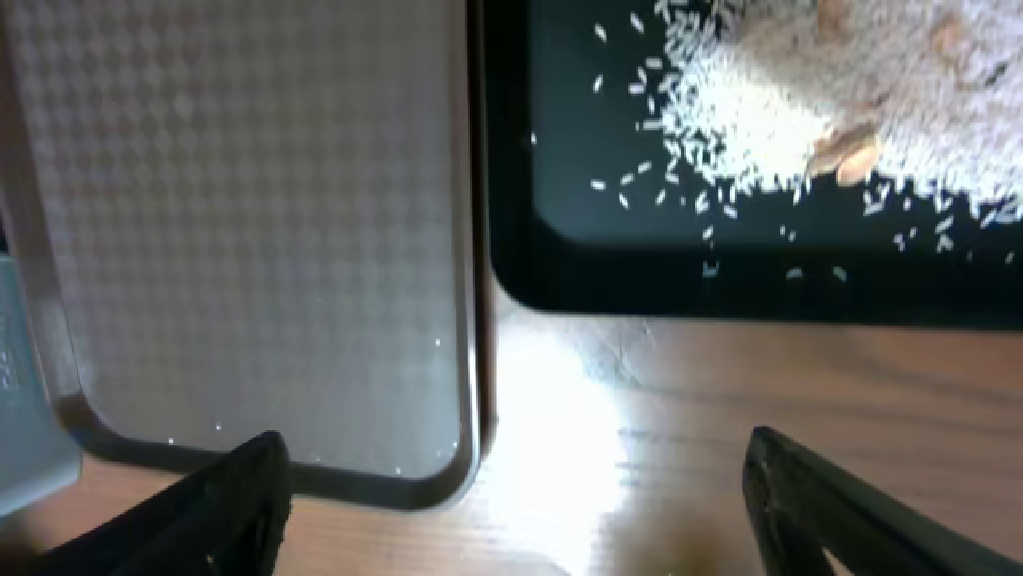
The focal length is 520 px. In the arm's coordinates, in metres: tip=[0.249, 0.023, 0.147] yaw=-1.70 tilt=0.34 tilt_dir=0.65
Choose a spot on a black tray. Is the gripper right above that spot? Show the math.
Black tray: at (587, 256)
Where the gripper would land: (580, 318)
Error right in the picture ≈ -0.002 m
Error up in the picture ≈ 0.021 m
Picture right, in the arm's axes = (cos(yaw), sin(yaw)) = (cos(-1.70), sin(-1.70)) = (-0.129, -0.992)
Picture up, in the arm's axes = (-sin(yaw), cos(yaw)) = (0.992, -0.129)
Move = error right · picture right + error up · picture up = -0.002 · (-0.129, -0.992) + 0.021 · (0.992, -0.129) = (0.021, -0.001) m
New position = tip + move = (0.249, 0.023) + (0.021, -0.001) = (0.270, 0.022) m
Distance to move = √(0.021² + (-0.001)²) = 0.021 m
Lined up (within 0.02 m)? 0.021 ≥ 0.02, so no
